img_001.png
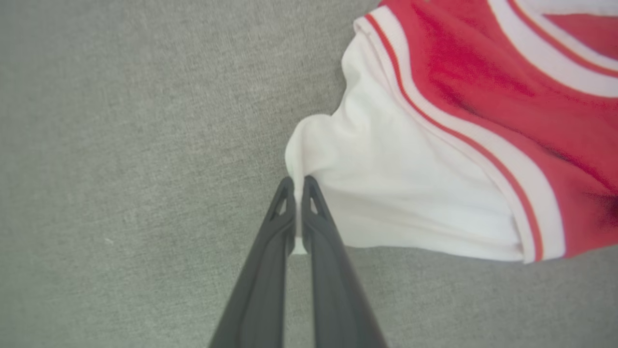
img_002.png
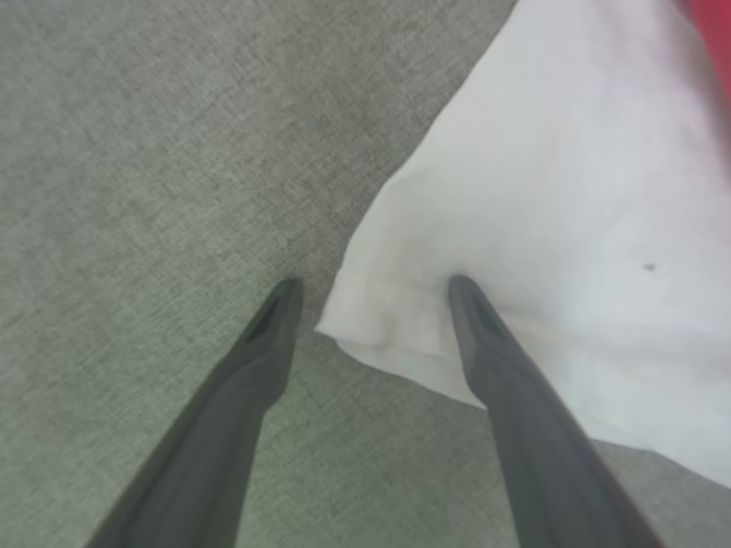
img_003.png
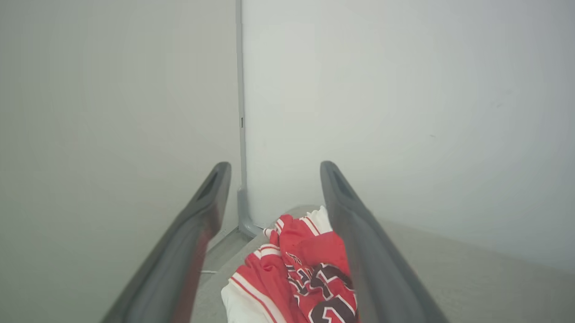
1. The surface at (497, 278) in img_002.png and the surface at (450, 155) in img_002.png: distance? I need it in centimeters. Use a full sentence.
Taking depth into account, the surface at (497, 278) in img_002.png and the surface at (450, 155) in img_002.png are 4.0 cm apart.
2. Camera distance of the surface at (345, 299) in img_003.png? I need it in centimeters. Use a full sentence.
Relative to the camera, the surface at (345, 299) in img_003.png sits at a depth of 25.2 cm.
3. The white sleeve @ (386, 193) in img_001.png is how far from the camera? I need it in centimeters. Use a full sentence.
The white sleeve @ (386, 193) in img_001.png lies at roughly 11.6 cm from the camera.
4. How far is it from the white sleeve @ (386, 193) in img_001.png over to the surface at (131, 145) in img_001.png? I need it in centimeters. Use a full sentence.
A straight line from the white sleeve @ (386, 193) in img_001.png to the surface at (131, 145) in img_001.png would be 14.6 cm long.
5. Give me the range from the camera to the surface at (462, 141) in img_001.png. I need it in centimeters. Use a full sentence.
The surface at (462, 141) in img_001.png has a depth from the camera of 11.6 cm.
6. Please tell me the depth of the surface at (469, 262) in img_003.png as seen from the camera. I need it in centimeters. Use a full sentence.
The surface at (469, 262) in img_003.png sits 36.6 cm from the camera.
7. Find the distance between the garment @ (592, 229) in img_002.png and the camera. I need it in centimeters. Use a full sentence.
From the lens, the garment @ (592, 229) in img_002.png is about 10.8 cm away.
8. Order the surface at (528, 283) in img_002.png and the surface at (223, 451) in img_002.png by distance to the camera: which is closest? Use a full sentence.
Looking at the surface at (528, 283) in img_002.png and the surface at (223, 451) in img_002.png, what sits nearer the lens is the surface at (223, 451) in img_002.png.
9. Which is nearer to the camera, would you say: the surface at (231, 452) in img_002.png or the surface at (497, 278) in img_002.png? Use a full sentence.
Weighing the surface at (231, 452) in img_002.png against the surface at (497, 278) in img_002.png for camera distance, the nearer is the surface at (231, 452) in img_002.png.
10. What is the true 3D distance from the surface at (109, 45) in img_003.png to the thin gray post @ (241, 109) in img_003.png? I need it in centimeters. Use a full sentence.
The segment joining the surface at (109, 45) in img_003.png and the thin gray post @ (241, 109) in img_003.png has a length of 42.8 cm.
